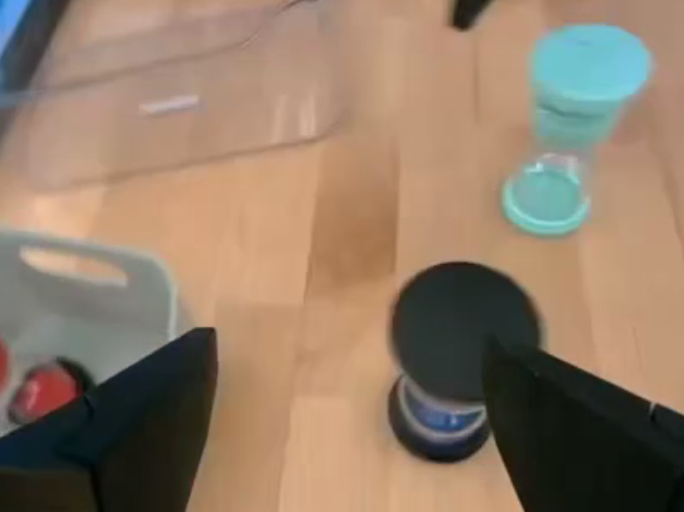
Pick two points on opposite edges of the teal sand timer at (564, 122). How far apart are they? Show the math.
Physical size ≈ 10.4 cm
Edges: (519, 226), (607, 25)
Size in pixels = √((607 - 519)² + (226 - 25)²) = 219 px
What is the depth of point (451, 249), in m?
0.297
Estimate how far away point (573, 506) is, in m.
0.075
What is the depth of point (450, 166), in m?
0.324
